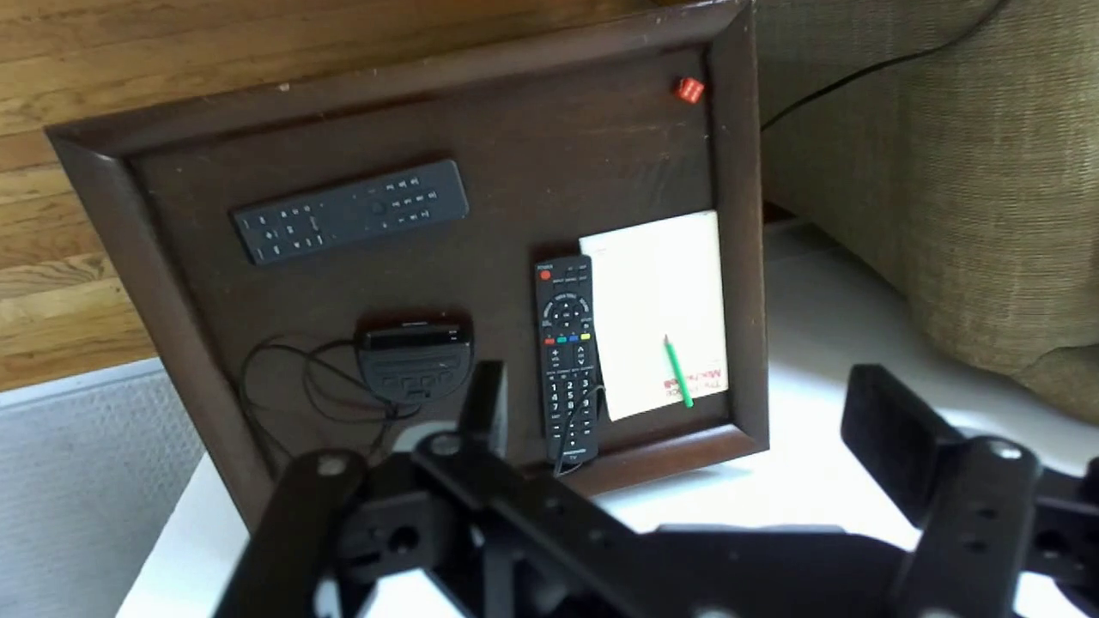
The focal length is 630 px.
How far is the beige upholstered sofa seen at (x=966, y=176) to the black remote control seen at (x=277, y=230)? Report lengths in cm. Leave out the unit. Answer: 60.4
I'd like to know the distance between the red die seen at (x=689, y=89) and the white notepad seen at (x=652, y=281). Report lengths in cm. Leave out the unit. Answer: 16.4
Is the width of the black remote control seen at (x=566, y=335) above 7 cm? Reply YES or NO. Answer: NO
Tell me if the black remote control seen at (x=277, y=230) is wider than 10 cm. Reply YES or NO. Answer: NO
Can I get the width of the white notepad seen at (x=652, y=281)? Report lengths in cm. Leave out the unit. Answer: 12.2
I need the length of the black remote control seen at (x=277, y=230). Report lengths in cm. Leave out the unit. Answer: 17.2
